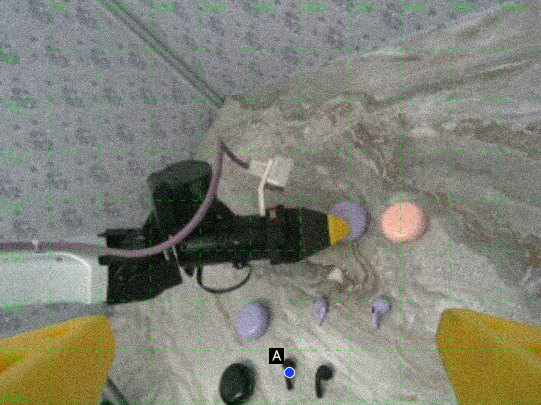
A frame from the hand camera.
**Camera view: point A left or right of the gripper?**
right

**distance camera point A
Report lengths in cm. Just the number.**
37.7

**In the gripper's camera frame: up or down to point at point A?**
down

